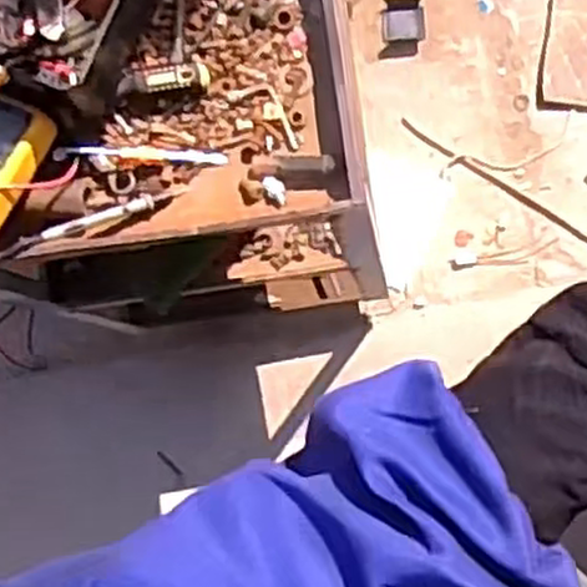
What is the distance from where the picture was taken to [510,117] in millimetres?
1430

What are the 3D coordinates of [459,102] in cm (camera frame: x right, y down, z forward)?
(26.3, -30.0, 144.5)

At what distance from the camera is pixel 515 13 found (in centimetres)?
144.2

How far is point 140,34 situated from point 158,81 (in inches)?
1.86

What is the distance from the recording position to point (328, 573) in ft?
0.989

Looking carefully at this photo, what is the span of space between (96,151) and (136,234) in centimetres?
8.0

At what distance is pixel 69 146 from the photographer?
82.0 cm

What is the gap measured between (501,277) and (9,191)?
83.6cm

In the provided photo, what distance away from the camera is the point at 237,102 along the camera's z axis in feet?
2.698

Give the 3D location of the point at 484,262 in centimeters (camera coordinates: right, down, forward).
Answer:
(29.6, -4.8, 140.8)

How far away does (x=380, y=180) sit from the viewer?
1455 mm

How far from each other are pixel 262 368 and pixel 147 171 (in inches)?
25.70

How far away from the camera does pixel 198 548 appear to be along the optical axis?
0.302 metres

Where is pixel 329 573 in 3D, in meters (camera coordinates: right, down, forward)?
(0.012, 0.093, 0.301)

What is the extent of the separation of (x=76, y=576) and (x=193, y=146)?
562 millimetres

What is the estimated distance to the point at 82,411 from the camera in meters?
1.485

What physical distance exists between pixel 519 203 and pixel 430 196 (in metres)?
0.138

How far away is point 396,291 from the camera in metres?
1.423
